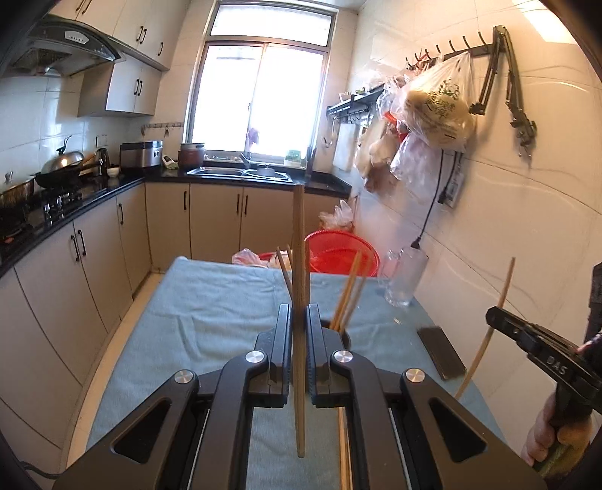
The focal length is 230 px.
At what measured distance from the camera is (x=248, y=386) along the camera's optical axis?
0.065 meters

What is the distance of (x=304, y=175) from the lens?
188.7 cm

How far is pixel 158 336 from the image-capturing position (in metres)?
0.354

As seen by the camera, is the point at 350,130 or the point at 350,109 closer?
the point at 350,109

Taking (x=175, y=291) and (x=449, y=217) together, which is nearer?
(x=175, y=291)

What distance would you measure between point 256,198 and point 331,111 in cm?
95.3

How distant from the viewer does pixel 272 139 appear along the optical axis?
73.32 inches

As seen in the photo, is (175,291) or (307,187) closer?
(175,291)

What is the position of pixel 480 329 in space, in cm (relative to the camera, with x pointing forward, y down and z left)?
(46.3, 21.4, -49.7)

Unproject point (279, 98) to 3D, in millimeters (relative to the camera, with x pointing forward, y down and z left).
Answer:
(1704, -1332, 171)

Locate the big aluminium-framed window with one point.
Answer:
(263, 102)

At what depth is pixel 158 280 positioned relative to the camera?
60.73 inches

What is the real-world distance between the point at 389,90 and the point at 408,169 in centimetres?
34.5

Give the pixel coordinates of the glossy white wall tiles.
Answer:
(527, 196)

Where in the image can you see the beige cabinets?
(57, 294)

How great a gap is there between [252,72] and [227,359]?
216.9 cm

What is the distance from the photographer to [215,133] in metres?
1.786

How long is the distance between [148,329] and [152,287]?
4.487ft

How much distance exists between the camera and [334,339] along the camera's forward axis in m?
0.091

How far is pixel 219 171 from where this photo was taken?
156.6 centimetres
